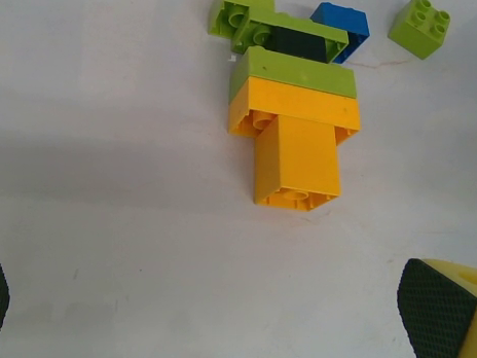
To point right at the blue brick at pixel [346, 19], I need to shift 3.5 in to the right and 1.0 in up.
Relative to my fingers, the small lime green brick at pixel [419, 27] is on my right.
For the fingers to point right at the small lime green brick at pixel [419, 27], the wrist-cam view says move up.
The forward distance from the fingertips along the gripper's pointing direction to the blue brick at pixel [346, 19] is 7.1 in.
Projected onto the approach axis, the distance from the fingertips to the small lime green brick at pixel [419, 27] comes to 8.5 in.
